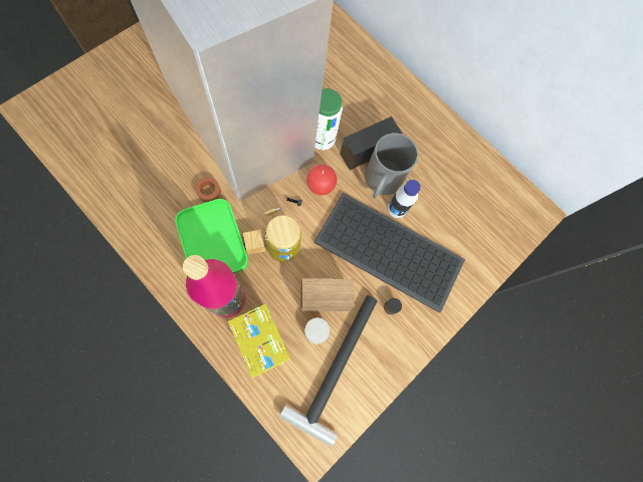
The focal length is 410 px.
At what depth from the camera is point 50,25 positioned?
2.059 meters

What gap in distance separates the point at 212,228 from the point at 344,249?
0.282 meters

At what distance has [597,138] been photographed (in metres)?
0.791

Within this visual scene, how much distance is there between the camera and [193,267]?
0.542 m

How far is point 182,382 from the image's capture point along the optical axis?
64.63 inches

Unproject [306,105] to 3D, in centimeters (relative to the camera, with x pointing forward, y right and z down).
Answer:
(70.0, -2.5, -23.1)

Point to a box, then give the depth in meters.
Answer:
(258,340), 0.652 meters

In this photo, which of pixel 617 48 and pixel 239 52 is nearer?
pixel 239 52

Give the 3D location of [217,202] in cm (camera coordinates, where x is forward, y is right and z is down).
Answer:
(88.0, -22.3, -8.3)

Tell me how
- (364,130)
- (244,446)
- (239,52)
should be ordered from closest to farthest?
(239,52), (364,130), (244,446)

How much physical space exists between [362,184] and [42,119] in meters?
0.724

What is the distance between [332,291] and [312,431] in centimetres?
25.6

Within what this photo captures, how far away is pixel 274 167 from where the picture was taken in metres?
0.839

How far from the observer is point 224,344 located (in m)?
0.806

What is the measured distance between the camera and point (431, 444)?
1649 mm

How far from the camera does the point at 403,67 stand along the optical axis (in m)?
1.025

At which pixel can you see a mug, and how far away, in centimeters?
(394, 159), 92.8 centimeters

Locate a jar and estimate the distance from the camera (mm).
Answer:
(329, 118), 819 mm

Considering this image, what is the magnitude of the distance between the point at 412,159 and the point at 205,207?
450 mm

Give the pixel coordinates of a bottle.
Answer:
(213,286)

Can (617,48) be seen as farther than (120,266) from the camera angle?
No
